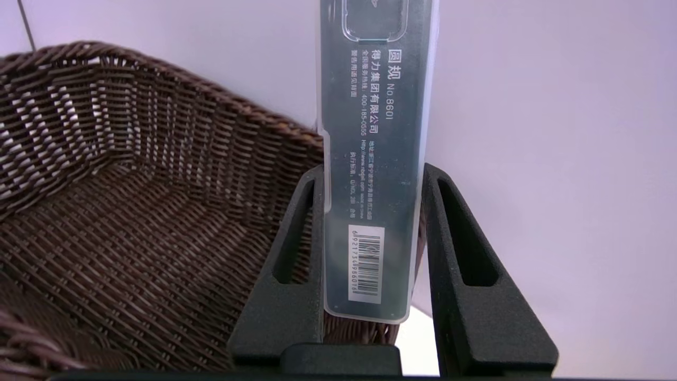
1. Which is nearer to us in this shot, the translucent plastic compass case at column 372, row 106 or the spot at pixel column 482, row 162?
The translucent plastic compass case at column 372, row 106
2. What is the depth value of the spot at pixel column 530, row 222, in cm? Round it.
Approximately 21 cm
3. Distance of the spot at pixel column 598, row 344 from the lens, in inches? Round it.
Approximately 9 in
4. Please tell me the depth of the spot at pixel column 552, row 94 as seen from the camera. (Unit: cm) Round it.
Approximately 17 cm
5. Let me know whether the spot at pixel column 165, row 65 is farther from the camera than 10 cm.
Yes
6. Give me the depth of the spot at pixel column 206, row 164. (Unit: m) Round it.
Approximately 0.28 m
